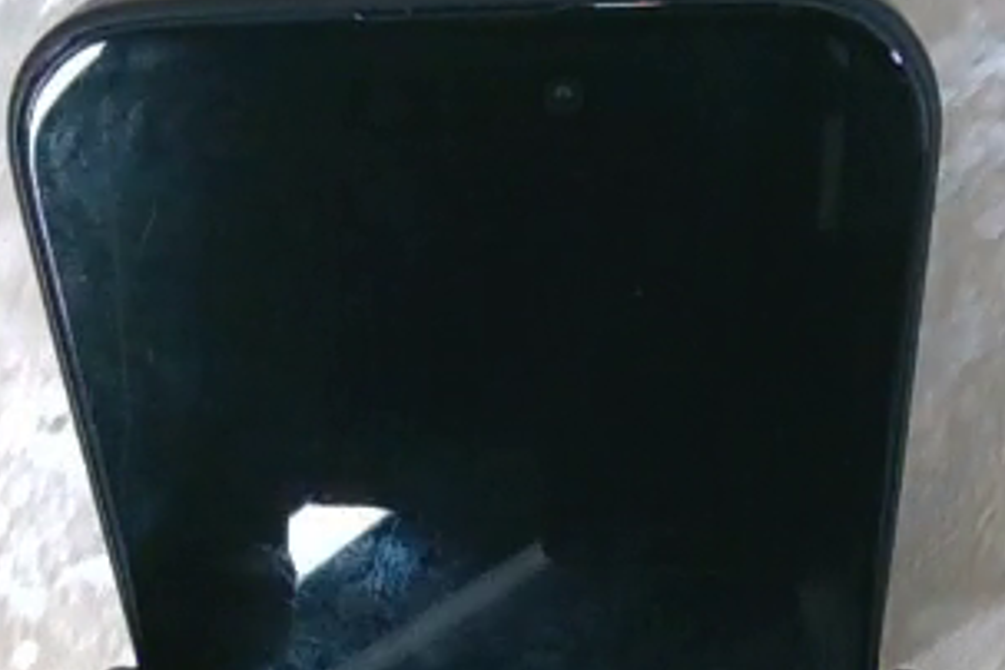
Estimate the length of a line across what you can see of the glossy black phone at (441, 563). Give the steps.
True size ≈ 6.9 cm
Endpoints: (117, 563), (887, 563)
Apparent size = 887 - 117 = 770 px
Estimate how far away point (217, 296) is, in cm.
11.7
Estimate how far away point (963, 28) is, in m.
0.122
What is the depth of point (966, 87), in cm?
12.4
